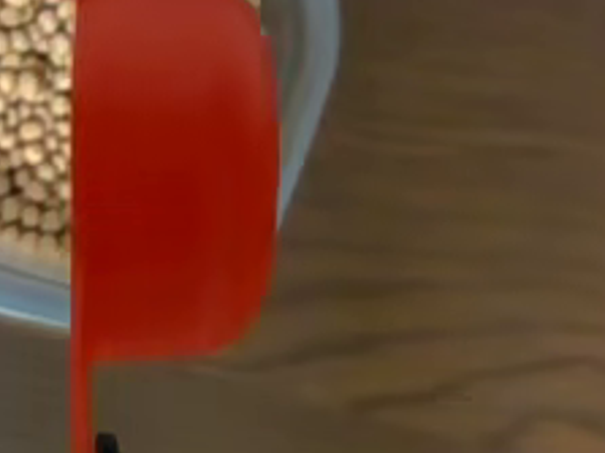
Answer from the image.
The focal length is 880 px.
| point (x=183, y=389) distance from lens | 31 cm |
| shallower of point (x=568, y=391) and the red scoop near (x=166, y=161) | the red scoop near (x=166, y=161) |
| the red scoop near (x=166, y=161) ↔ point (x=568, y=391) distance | 31 cm |
